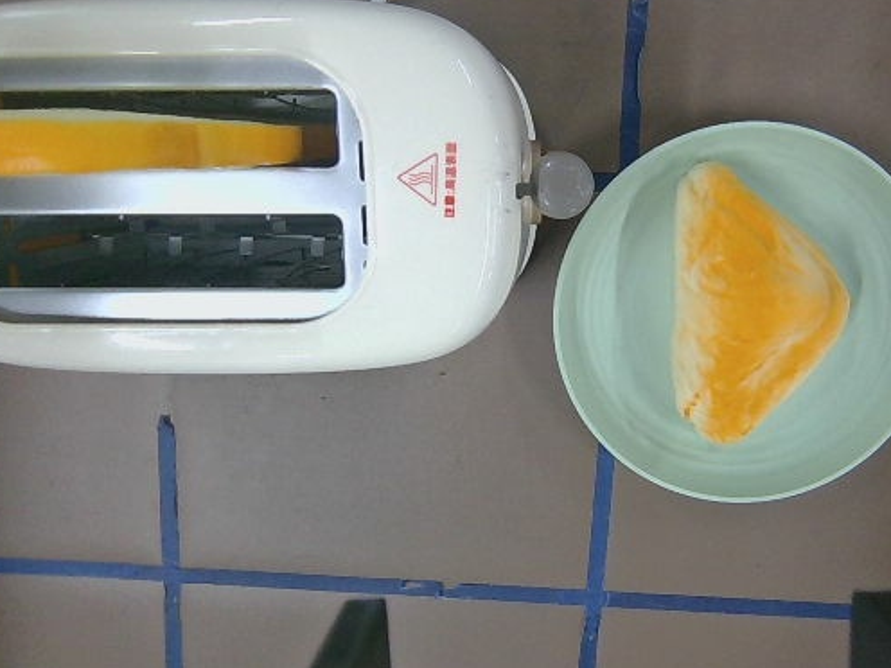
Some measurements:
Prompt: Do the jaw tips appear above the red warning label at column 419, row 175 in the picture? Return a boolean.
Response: false

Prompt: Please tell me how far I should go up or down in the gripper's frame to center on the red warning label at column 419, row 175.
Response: 0.092 m up

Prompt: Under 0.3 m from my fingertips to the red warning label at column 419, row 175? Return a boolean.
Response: true

